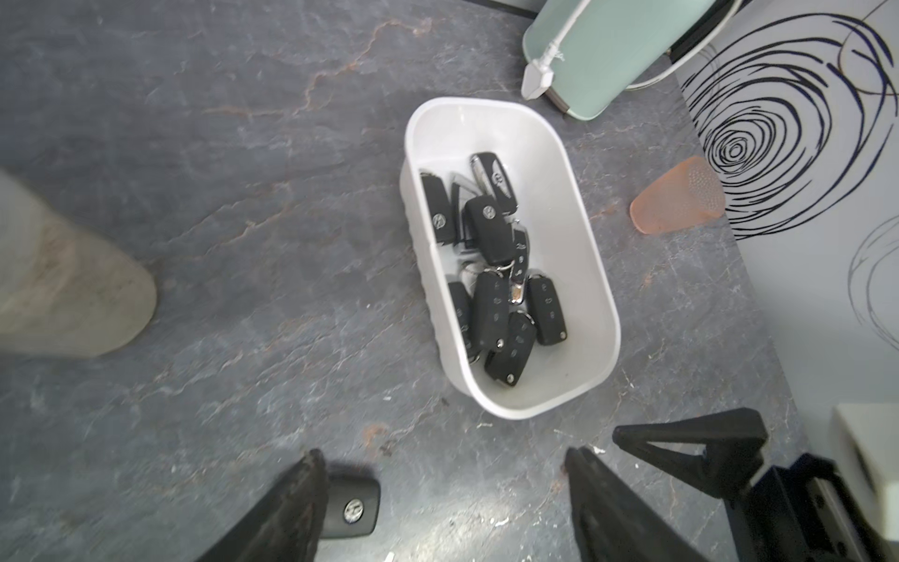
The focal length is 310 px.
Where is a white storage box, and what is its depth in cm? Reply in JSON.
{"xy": [454, 127], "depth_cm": 29.7}
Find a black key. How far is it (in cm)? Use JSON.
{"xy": [491, 176], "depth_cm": 32.3}
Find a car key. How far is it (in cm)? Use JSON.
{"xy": [544, 307], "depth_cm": 31.4}
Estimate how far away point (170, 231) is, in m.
0.221
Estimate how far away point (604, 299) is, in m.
0.293
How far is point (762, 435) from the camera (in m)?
0.177
